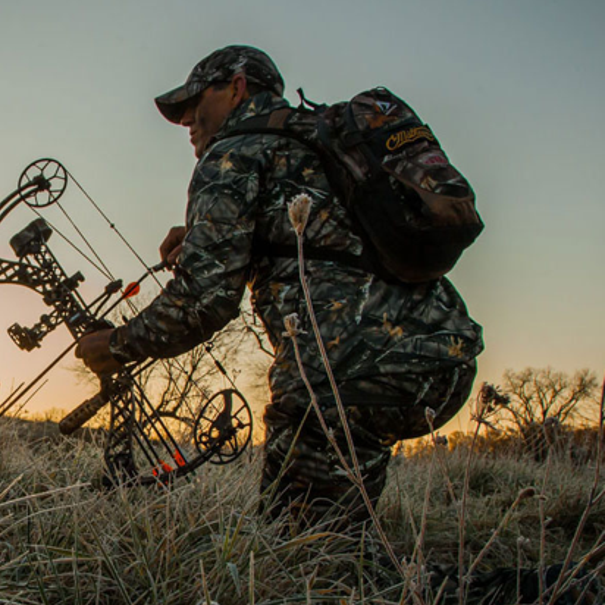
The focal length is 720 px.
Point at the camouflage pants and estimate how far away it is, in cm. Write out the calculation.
Pixel: (372, 436)
Edge pixels: (260, 488), (475, 375)
Size in pixels = √((475 − 260)² + (488 − 375)²) = 243 px
Physical size ≈ 48.0 cm
Distance = focal length × physical size ÷ size in pixels = 720 × 48.0 ÷ 243 = 142.2 cm
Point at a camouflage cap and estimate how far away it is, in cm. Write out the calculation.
Pixel: (222, 72)
Edge pixels: (154, 102), (270, 59)
Size in pixels = √((270 − 154)² + (102 − 59)²) = 124 px
Physical size ≈ 29.3 cm
Distance = focal length × physical size ÷ size in pixels = 720 × 29.3 ÷ 124 = 170.1 cm
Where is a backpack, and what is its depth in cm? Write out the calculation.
Pixel: (382, 182)
Edge pixels: (300, 94), (458, 256)
Size in pixels = √((458 − 300)² + (256 − 94)²) = 226 px
Physical size ≈ 42.7 cm
Distance = focal length × physical size ÷ size in pixels = 720 × 42.7 ÷ 226 = 136.0 cm
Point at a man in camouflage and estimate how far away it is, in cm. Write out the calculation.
Pixel: (347, 301)
Edge pixels: (179, 90), (382, 486)
Size in pixels = √((382 − 179)² + (486 − 90)²) = 445 px
Physical size ≈ 89.6 cm
Distance = focal length × physical size ÷ size in pixels = 720 × 89.6 ÷ 445 = 145.0 cm
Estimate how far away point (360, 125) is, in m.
1.383
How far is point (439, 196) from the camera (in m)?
1.290
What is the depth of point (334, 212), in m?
1.434
